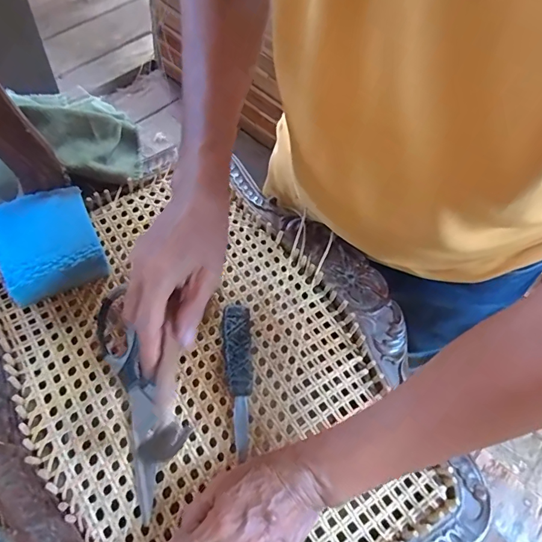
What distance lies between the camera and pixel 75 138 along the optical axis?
1.551 ft

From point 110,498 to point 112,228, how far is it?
0.272 meters

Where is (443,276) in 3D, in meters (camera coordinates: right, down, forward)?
(0.188, 0.007, 0.490)

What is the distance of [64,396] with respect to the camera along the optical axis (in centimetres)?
36.4

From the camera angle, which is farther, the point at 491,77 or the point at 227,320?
the point at 227,320

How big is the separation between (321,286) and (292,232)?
0.251 feet

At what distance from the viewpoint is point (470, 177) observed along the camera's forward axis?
298mm

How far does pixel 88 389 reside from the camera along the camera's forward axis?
37.3 centimetres

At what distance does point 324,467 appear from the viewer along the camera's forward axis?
0.325 m

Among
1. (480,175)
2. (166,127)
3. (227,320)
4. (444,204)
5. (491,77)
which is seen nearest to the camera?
(491,77)

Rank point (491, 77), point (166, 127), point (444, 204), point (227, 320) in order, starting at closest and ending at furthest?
point (491, 77) → point (444, 204) → point (227, 320) → point (166, 127)

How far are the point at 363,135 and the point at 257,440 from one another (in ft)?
0.894

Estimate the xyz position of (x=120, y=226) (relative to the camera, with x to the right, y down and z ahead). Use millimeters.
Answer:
(-172, -50, 470)

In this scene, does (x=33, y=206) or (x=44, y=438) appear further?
(x=33, y=206)

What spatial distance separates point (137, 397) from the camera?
0.375 meters

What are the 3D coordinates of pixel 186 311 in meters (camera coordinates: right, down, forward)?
(-0.071, 0.034, 0.343)

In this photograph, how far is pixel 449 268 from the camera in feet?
1.550

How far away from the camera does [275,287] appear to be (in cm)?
47.6

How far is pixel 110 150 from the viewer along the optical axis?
1.692 feet

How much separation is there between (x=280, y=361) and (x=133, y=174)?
0.912 feet

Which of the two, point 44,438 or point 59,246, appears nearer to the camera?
point 44,438

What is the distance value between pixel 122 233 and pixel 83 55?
1.611 m

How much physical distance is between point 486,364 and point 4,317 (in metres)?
0.408
